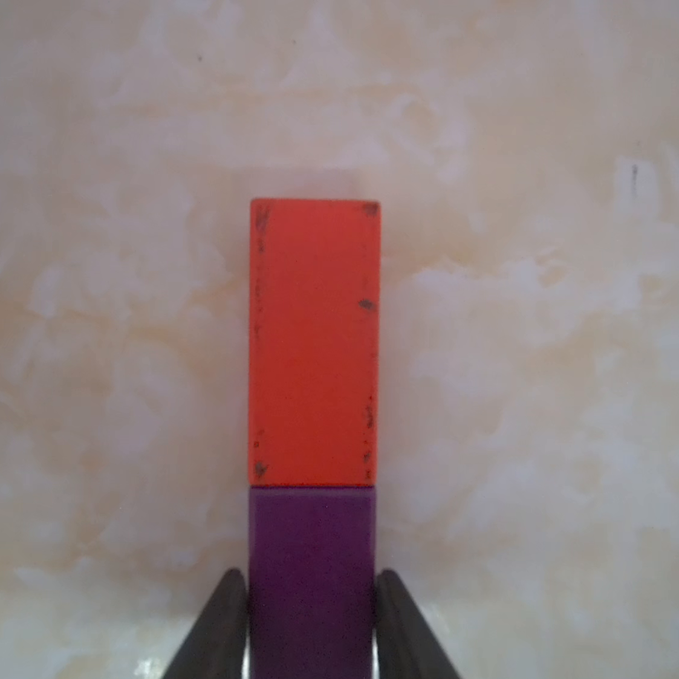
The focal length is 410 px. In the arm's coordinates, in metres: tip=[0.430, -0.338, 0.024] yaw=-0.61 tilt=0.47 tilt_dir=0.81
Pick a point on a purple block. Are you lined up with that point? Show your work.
Purple block: pixel (311, 534)
Spot straight below the gripper: (310, 589)
Error right in the picture ~ 0.000 m
Error up in the picture ~ 0.014 m
Picture right, in the arm's axes = (cos(yaw), sin(yaw)) = (cos(-0.61), sin(-0.61)) = (0.820, -0.573)
Picture up, in the arm's axes = (-sin(yaw), cos(yaw)) = (0.573, 0.820)
Move = error right * picture right + error up * picture up = 0.000 * (0.820, -0.573) + 0.014 * (0.573, 0.820) = (0.008, 0.011) m
Target = tip + move = (0.430, -0.338) + (0.008, 0.011) = (0.438, -0.327) m
Distance to move = sqrt(0.008**2 + 0.011**2) = 0.014 m
Lined up (within 0.02 m)? 0.014 < 0.02, so yes
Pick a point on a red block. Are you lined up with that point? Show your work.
Red block: pixel (313, 339)
Spot straight below the gripper: (310, 589)
Error right in the picture ~ 0.000 m
Error up in the picture ~ 0.055 m
Picture right, in the arm's axes = (cos(yaw), sin(yaw)) = (cos(-0.61), sin(-0.61)) = (0.820, -0.573)
Picture up, in the arm's axes = (-sin(yaw), cos(yaw)) = (0.573, 0.820)
Move = error right * picture right + error up * picture up = 0.000 * (0.820, -0.573) + 0.055 * (0.573, 0.820) = (0.032, 0.045) m
Target = tip + move = (0.430, -0.338) + (0.032, 0.045) = (0.462, -0.293) m
Distance to move = sqrt(0.032**2 + 0.045**2) = 0.055 m
Lined up (within 0.02 m)? 0.055 >= 0.02, so no
